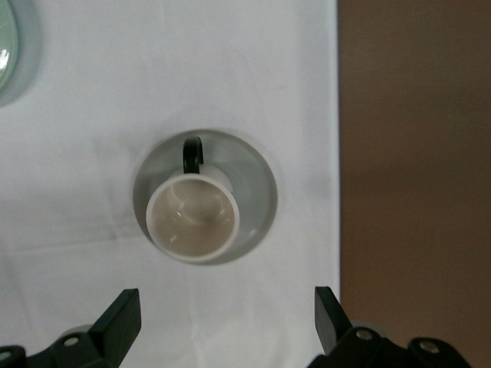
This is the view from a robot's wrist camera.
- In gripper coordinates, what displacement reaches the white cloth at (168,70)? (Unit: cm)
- The TCP reaches the white cloth at (168,70) after a tool-frame translation of 7.8 centimeters left, 17.0 centimeters up and 19.6 centimeters forward.
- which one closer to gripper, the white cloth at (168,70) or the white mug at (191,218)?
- Go with the white mug.
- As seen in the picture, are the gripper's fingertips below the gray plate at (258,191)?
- Yes.
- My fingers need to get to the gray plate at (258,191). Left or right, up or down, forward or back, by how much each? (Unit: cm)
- Head 2.7 centimeters right, 2.6 centimeters up and 22.3 centimeters forward.
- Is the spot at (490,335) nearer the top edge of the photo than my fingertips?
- No.
